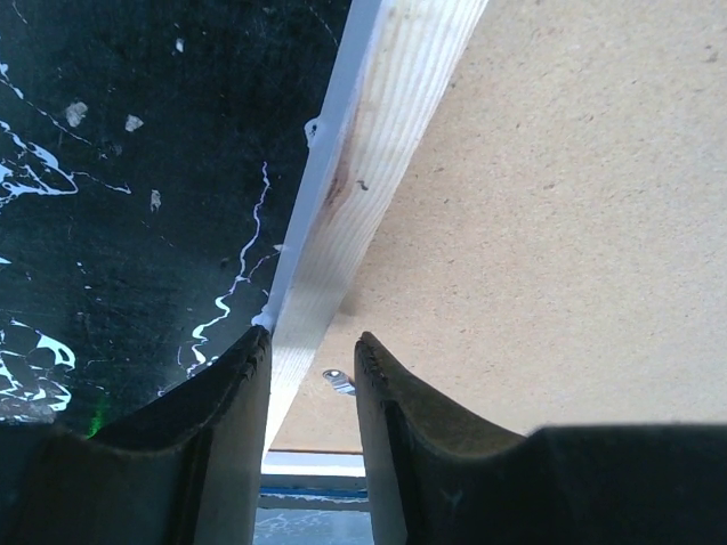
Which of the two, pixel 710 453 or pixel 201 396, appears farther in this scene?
pixel 201 396

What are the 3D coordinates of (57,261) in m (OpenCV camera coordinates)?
(-0.091, -0.003, 0.139)

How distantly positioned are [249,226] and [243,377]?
50 mm

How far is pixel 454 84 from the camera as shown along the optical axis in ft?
0.31

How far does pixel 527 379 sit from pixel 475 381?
21mm

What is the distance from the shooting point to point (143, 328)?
173 millimetres

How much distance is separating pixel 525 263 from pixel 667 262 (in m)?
0.04

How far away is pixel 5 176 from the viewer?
0.11 metres

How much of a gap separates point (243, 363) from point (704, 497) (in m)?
0.09

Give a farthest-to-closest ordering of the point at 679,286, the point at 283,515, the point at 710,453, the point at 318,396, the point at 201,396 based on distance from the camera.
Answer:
the point at 283,515 > the point at 318,396 > the point at 679,286 > the point at 201,396 > the point at 710,453

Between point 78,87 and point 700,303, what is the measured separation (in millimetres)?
186

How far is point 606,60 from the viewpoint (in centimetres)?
9.4

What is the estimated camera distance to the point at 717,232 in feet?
0.45

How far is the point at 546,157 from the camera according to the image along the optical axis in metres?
0.11

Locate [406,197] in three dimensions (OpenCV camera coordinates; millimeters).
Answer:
(10, -17, 117)

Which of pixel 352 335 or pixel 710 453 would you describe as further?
pixel 352 335

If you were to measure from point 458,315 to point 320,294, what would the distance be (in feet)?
0.16

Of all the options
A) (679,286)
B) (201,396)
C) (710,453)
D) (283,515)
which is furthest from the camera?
(283,515)

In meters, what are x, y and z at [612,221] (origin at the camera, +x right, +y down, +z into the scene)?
(0.062, -0.013, 0.130)

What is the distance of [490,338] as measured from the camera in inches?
6.87

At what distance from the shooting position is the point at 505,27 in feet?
0.29

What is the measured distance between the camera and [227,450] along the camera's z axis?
7.8 cm

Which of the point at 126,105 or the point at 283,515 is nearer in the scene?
the point at 126,105
